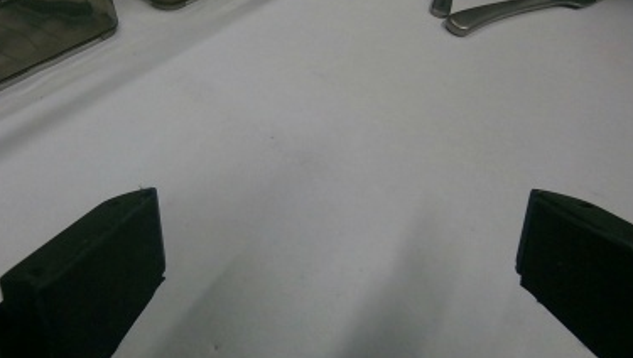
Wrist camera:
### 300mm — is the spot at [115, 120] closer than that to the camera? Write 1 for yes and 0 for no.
1

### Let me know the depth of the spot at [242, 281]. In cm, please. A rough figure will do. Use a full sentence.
The spot at [242, 281] is at a depth of 12cm.

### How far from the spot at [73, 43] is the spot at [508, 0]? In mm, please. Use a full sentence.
Between the spot at [508, 0] and the spot at [73, 43], the distance is 285mm.

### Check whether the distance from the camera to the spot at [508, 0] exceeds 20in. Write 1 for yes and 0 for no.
0

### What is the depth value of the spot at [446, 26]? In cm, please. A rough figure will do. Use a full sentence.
From the viewpoint of this photo, the spot at [446, 26] is 24cm away.

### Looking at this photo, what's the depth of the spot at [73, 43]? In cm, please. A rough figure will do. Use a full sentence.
Measured from the camera, the spot at [73, 43] is 16cm away.

